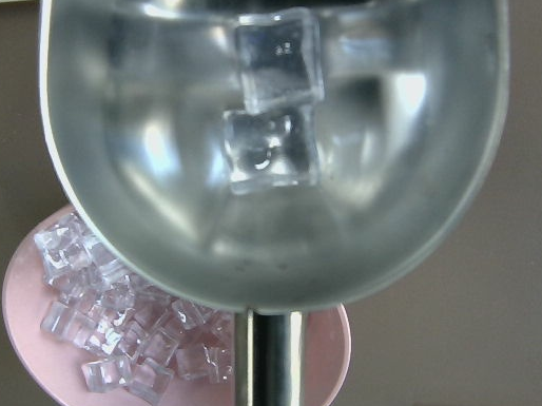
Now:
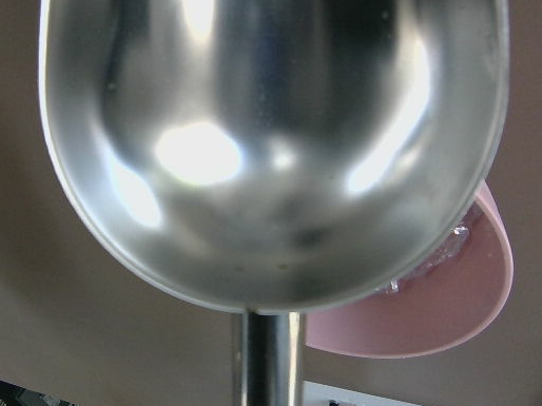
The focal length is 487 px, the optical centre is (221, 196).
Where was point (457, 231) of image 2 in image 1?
hidden
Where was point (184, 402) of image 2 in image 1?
out of view
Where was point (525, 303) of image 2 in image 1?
[354, 385]
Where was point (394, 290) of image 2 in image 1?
hidden
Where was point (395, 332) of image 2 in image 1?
out of view
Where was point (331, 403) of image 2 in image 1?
out of view
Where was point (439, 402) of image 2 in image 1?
out of view
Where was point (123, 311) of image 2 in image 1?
out of view
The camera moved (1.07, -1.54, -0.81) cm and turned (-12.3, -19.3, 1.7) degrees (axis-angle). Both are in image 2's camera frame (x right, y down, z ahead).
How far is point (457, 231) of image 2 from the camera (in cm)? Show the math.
In image 1: hidden, so can't triangulate
Depth ≈ 29.9 cm
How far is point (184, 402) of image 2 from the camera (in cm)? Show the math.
In image 1: out of view, so can't triangulate
Depth ≈ 79.3 cm
